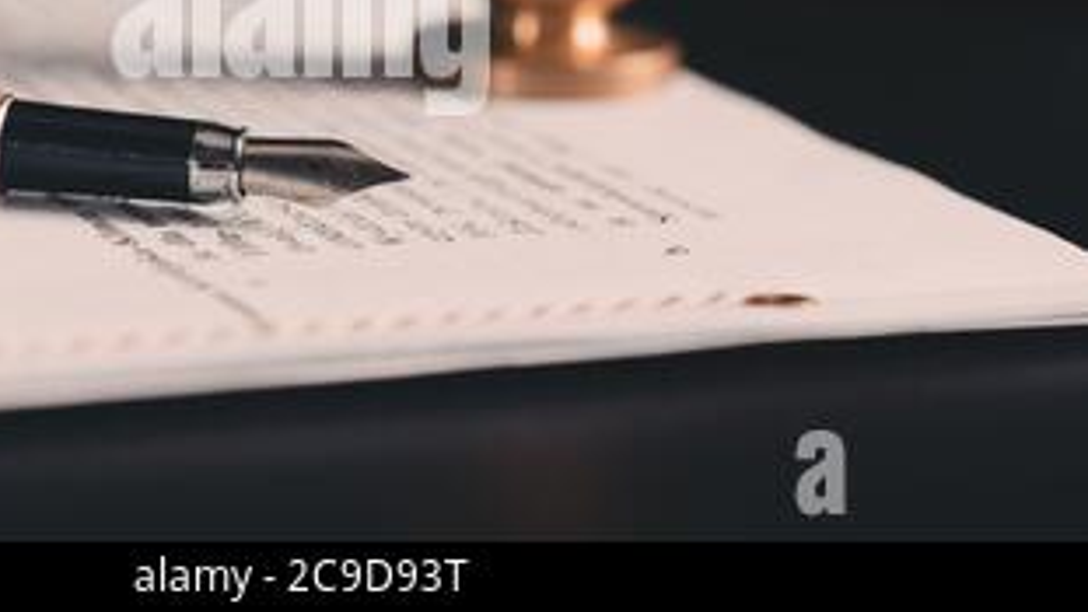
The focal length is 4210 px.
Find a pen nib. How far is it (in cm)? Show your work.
Pixel: (309, 169)
Endpoints: (243, 166), (404, 176)
Apparent span = √((404 - 243)² + (176 - 166)²) = 161 px
True span ≈ 1.7 cm
Distance from the camera = focal length · true span / apparent span = 4210 · 1.7 / 161 = 44.5 cm
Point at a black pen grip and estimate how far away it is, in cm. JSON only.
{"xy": [96, 152], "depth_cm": 43.1}
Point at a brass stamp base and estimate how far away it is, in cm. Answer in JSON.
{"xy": [568, 5], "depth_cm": 49.9}
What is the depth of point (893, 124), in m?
0.49
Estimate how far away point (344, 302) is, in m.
0.41
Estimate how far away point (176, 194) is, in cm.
43.1
